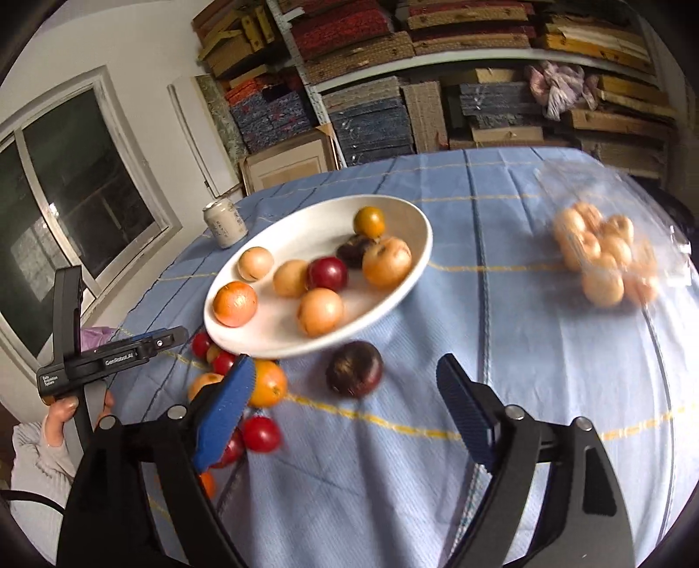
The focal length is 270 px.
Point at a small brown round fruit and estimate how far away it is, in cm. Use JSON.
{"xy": [321, 308], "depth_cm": 20.7}
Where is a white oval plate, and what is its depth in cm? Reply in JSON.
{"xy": [311, 233], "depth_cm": 36.6}
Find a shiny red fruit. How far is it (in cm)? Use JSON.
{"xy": [261, 431], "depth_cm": 15.4}
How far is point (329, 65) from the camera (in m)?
0.949
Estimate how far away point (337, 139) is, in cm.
124.4
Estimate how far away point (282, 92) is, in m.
1.317
